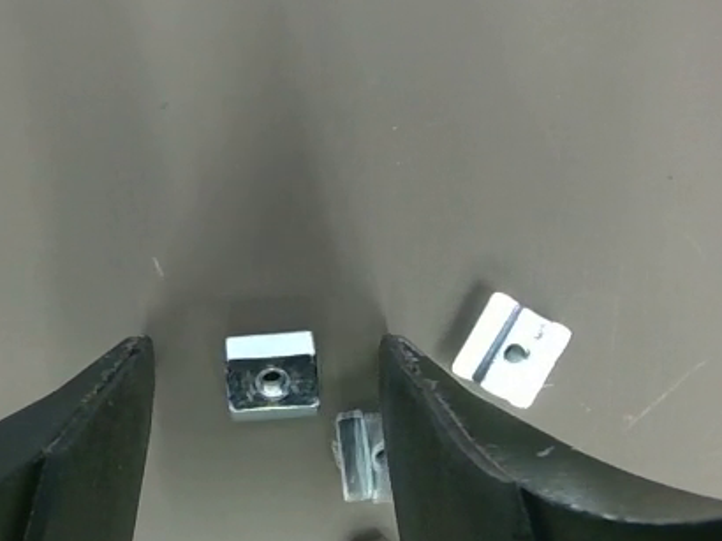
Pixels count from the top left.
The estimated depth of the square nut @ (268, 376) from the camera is 14.7cm.
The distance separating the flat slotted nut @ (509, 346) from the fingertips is 5.3cm.
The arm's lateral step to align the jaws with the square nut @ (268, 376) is 0.1cm to the right.
